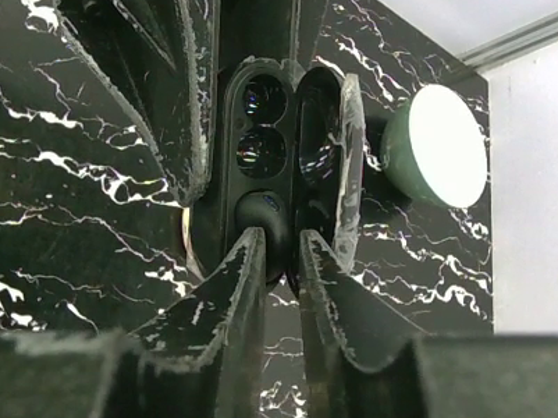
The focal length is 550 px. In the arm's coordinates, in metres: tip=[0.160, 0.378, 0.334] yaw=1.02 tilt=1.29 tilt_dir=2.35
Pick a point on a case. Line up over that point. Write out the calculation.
Case: at (262, 140)
Spot straight below the gripper: (277, 237)
Error right in the picture ≈ -0.006 m
Error up in the picture ≈ 0.025 m
Picture right, in the arm's axes = (cos(yaw), sin(yaw)) = (cos(1.02), sin(1.02)) = (0.523, 0.852)
Picture up, in the arm's axes = (-sin(yaw), cos(yaw)) = (-0.852, 0.523)
Move = error right × picture right + error up × picture up = -0.006 × (0.523, 0.852) + 0.025 × (-0.852, 0.523) = (-0.024, 0.008) m
Goal = tip + move = (0.160, 0.378) + (-0.024, 0.008) = (0.136, 0.386) m
Length of the move = √((-0.024)² + 0.008²) = 0.025 m
Lined up to begin with (within 0.02 m)? 0.025 ≥ 0.02, so no
